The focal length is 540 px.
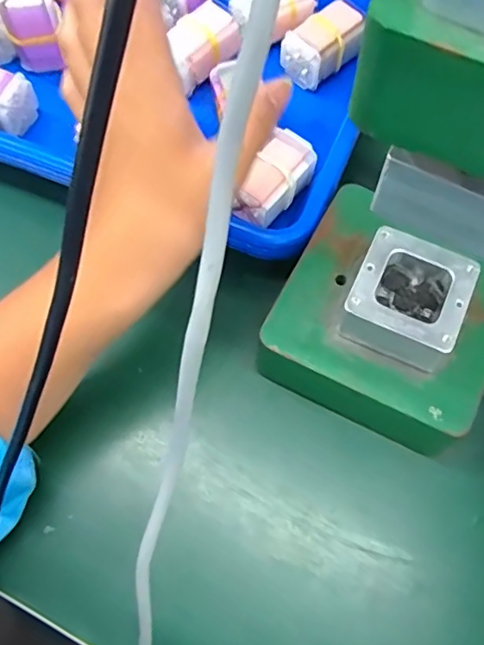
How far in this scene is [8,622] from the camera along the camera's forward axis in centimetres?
38.2

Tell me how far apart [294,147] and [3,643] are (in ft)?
1.27

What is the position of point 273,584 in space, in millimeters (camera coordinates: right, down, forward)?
(17, 143, 287)

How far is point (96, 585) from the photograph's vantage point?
0.29 meters

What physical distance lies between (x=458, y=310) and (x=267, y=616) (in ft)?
0.63

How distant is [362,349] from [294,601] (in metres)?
0.14

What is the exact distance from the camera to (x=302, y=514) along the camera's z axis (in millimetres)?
300

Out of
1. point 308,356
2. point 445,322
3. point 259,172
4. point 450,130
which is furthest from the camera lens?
point 259,172

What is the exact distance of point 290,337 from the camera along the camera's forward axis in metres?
0.30

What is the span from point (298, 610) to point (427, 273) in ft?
0.65

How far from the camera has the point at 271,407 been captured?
323 millimetres

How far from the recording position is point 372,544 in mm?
294

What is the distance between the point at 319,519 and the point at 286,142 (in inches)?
9.12

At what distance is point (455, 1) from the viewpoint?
125 millimetres

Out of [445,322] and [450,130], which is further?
[445,322]

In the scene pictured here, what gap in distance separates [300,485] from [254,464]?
2.9cm

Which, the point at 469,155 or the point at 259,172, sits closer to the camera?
the point at 469,155

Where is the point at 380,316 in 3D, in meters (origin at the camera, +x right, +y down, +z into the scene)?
(0.071, -0.003, 0.273)

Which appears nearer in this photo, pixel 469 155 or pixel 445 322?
pixel 469 155

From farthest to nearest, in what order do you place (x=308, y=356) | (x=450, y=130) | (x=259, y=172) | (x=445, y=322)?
1. (x=259, y=172)
2. (x=308, y=356)
3. (x=445, y=322)
4. (x=450, y=130)

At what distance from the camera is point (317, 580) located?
0.29m

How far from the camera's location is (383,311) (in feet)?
0.90

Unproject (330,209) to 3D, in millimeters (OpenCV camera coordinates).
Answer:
(55, -69, 337)
